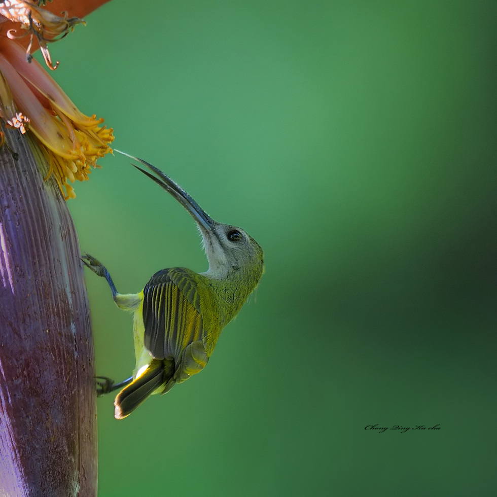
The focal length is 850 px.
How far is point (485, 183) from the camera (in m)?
0.433
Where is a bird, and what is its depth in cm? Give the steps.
Position in the image: (182, 303)
Edge pixels: (126, 417), (217, 222)
Span in pixels = sqrt((217 - 126)**2 + (417 - 222)**2) = 215 px
Actual span ~ 7.7 cm
Distance = focal length * actual span / span in pixels = 850 * 7.7 / 215 = 30.4 cm
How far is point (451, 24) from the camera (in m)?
0.420
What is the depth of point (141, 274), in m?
0.365
